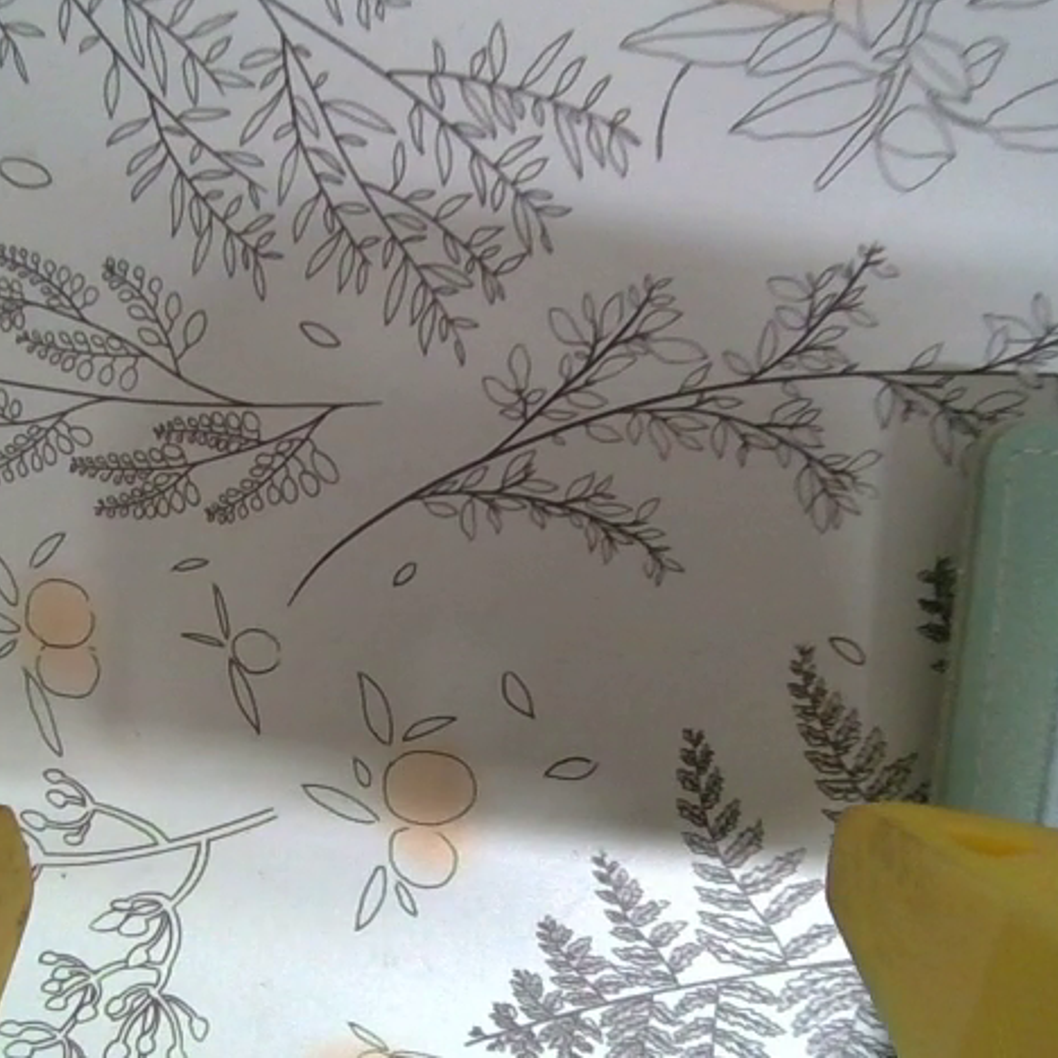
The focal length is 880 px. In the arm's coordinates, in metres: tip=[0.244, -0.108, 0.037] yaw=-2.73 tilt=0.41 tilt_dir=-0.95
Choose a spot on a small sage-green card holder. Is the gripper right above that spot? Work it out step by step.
Small sage-green card holder: at (1052, 701)
Where the gripper would land: (477, 758)
Offset right in the image ≈ 0.073 m
Offset up in the image ≈ 0.008 m
Image right, in the arm's axes = (cos(yaw), sin(yaw)) = (cos(-2.73), sin(-2.73)) = (-0.916, -0.400)
Image up, in the arm's axes = (-sin(yaw), cos(yaw)) = (0.400, -0.916)
Move = offset right × image right + offset up × image up = 0.073 × (-0.916, -0.400) + 0.008 × (0.400, -0.916) = (-0.064, -0.037) m
New position = tip + move = (0.244, -0.108) + (-0.064, -0.037) = (0.180, -0.145) m
Distance to move = √((-0.064)² + (-0.037)²) = 0.074 m
Lined up (within 0.02 m)? 0.074 ≥ 0.02, so no
